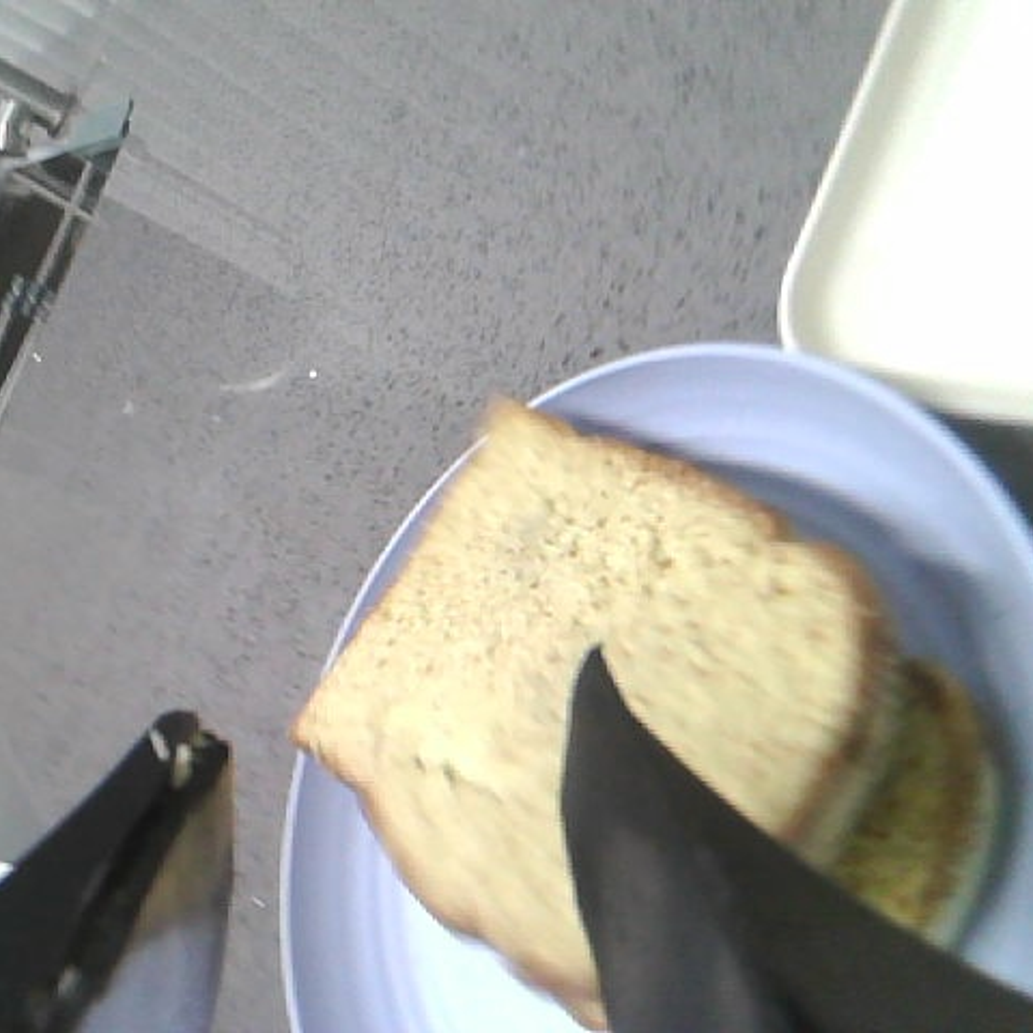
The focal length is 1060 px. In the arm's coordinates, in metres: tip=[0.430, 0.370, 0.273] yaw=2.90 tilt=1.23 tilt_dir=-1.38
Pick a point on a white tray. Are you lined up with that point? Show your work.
White tray: pixel (926, 270)
Spot straight below the gripper: (1019, 983)
Gap right in the picture ≈ 0.037 m, after correcting for the viewing angle (in raw pixels, the point is left of the landing spot)
Gap up in the picture ≈ 0.153 m
Picture right, in the arm's axes = (cos(yaw), sin(yaw)) = (cos(2.90), sin(2.90)) = (-0.971, 0.239)
Picture up, in the arm's axes = (-sin(yaw), cos(yaw)) = (-0.239, -0.971)
Move = gap right * picture right + gap up * picture up = 0.037 * (-0.971, 0.239) + 0.153 * (-0.239, -0.971) = (-0.072, -0.140) m
Target = tip + move = (0.430, 0.370) + (-0.072, -0.140) = (0.358, 0.230) m
Distance to move = sqrt((-0.072)^2 + (-0.140)^2) = 0.157 m
Lined up (within 0.02 m)? 0.157 >= 0.02, so no
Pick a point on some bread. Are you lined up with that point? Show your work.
Bread: pixel (569, 539)
Spot straight below the gripper: (1019, 983)
Gap right in the picture ≈ -0.044 m
Gap up in the picture ≈ 0.098 m
Picture right, in the arm's axes = (cos(yaw), sin(yaw)) = (cos(2.90), sin(2.90)) = (-0.971, 0.239)
Picture up, in the arm's axes = (-sin(yaw), cos(yaw)) = (-0.239, -0.971)
Move = gap right * picture right + gap up * picture up = -0.044 * (-0.971, 0.239) + 0.098 * (-0.239, -0.971) = (0.019, -0.106) m
Target = tip + move = (0.430, 0.370) + (0.019, -0.106) = (0.449, 0.264) m
Distance to move = sqrt(0.019^2 + (-0.106)^2) = 0.108 m
Lined up (within 0.02 m)? 0.108 >= 0.02, so no
